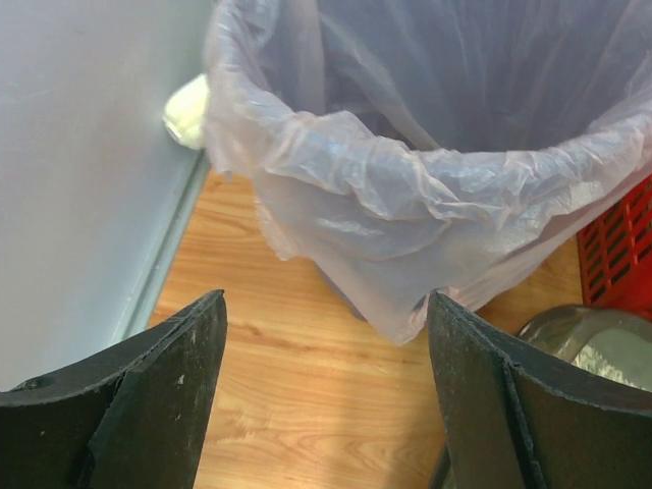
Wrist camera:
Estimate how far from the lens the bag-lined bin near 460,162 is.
17.0 centimetres
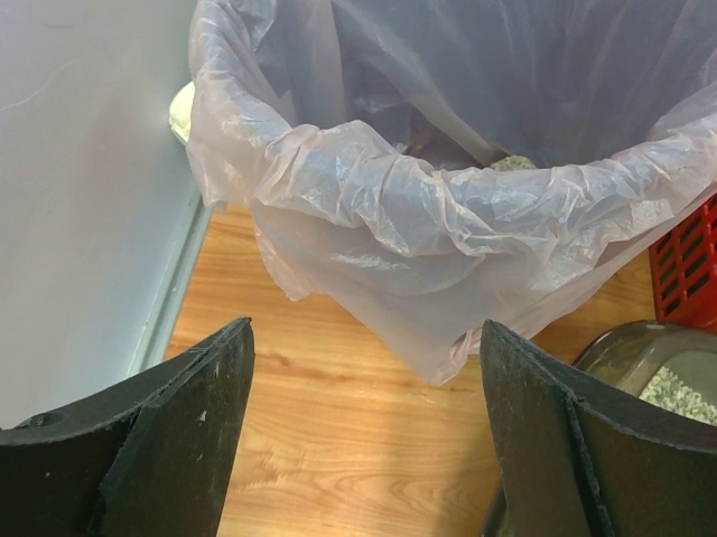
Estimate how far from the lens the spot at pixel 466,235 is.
14.9 centimetres
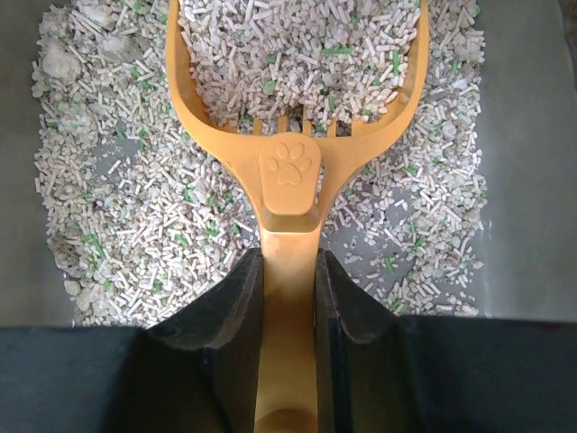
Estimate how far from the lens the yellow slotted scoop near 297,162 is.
12.1 centimetres
